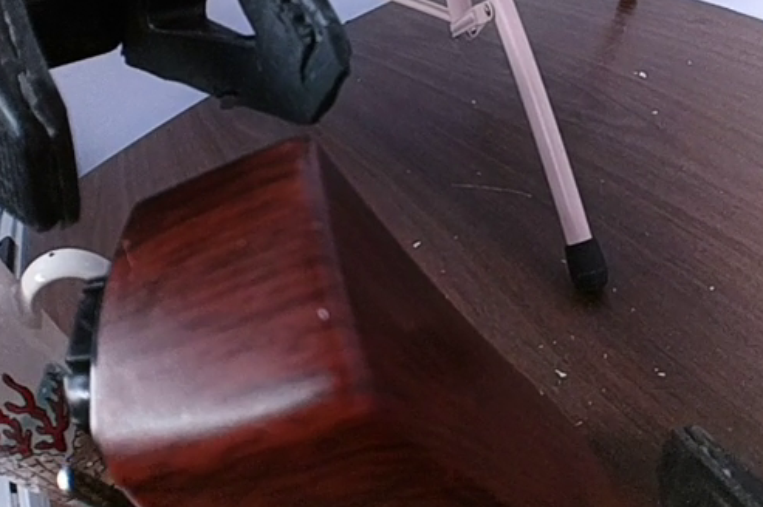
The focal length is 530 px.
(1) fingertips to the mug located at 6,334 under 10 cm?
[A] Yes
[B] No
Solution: [B]
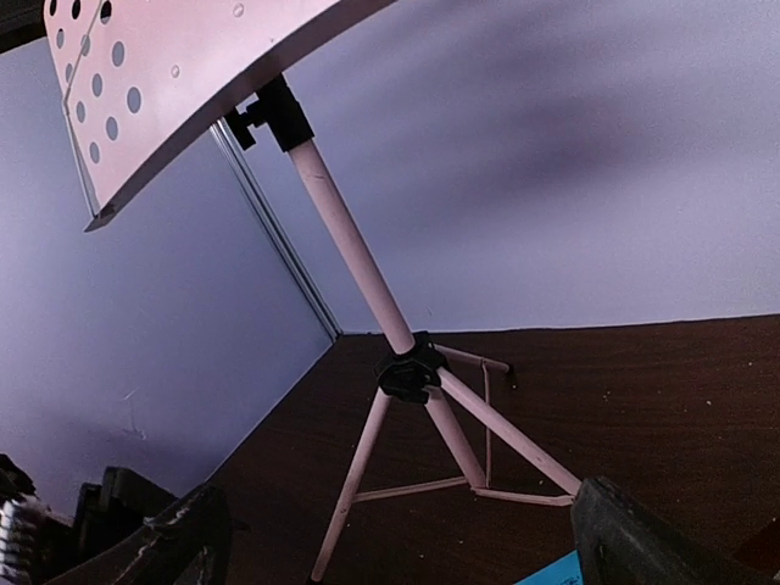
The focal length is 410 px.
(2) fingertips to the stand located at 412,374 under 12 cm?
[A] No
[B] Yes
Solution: [A]
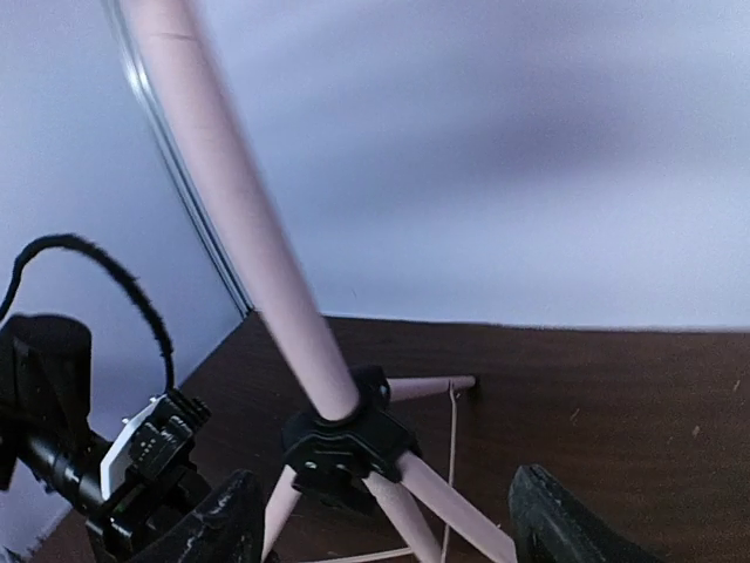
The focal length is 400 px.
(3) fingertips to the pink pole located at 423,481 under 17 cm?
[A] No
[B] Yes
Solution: [B]
